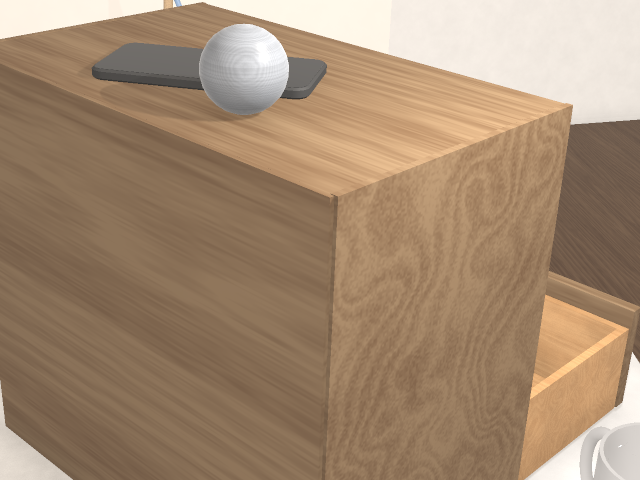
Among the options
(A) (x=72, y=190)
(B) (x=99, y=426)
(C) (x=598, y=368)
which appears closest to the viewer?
(A) (x=72, y=190)

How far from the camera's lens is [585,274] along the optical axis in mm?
2892

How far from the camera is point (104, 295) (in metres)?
0.75

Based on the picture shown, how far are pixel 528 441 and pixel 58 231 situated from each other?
420 mm

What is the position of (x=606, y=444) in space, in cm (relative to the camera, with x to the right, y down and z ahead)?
(21.5, 15.4, 78.1)

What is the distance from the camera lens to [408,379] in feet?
2.21

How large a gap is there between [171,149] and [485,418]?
31.5cm

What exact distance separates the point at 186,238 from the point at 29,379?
0.30 m

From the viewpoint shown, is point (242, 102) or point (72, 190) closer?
point (242, 102)

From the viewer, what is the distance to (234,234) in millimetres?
623

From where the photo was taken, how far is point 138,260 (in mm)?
705

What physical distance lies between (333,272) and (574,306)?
0.48m

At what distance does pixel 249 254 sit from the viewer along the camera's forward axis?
0.62 m

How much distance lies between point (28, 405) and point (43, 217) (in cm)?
20.2

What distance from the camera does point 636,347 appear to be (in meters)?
2.55

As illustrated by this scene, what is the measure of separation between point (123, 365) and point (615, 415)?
489 millimetres

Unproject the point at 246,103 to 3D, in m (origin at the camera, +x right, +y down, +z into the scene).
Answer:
(-0.046, -0.085, 0.648)

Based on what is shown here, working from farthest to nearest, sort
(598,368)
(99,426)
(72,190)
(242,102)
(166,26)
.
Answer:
(598,368), (166,26), (99,426), (72,190), (242,102)

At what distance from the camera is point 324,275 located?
577mm

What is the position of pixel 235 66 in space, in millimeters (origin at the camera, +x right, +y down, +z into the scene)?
(-52, -106, 636)

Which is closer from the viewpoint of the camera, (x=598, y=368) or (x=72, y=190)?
(x=72, y=190)

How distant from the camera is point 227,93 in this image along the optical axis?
644mm
